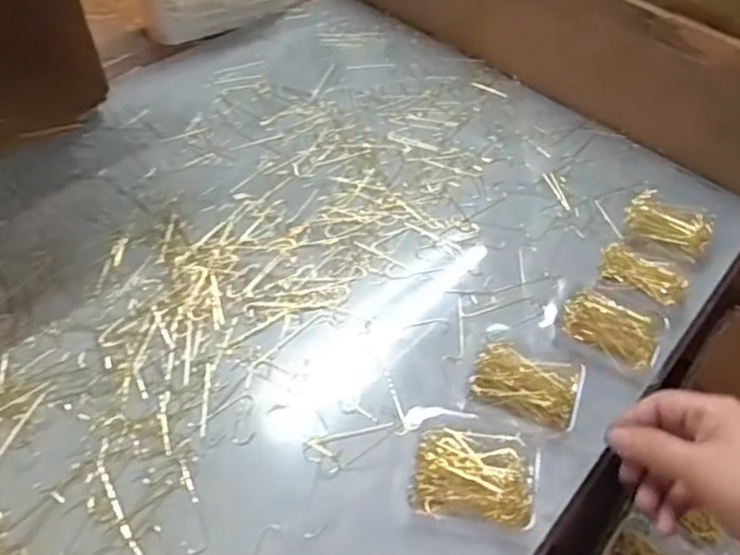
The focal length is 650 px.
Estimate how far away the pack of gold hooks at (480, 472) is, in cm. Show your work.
Opposite edges: (412, 466), (535, 487)
Real size ≈ 7.7 cm
Size in the image = √((535 - 412)² + (487 - 466)²) = 125 px
Depth = focal length × real size / size in the image = 650 × 7.7 / 125 = 40.0 cm
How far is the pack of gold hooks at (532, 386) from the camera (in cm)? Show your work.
Opposite edges: (473, 367), (577, 403)
Real size ≈ 7.5 cm
Size in the image = √((577 - 473)² + (403 - 367)²) = 110 px
Depth = focal length × real size / size in the image = 650 × 7.5 / 110 = 44.3 cm
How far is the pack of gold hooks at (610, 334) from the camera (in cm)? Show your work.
Opposite edges: (563, 306), (658, 348)
Real size ≈ 7.9 cm
Size in the image = √((658 - 563)² + (348 - 306)²) = 104 px
Depth = focal length × real size / size in the image = 650 × 7.9 / 104 = 49.4 cm
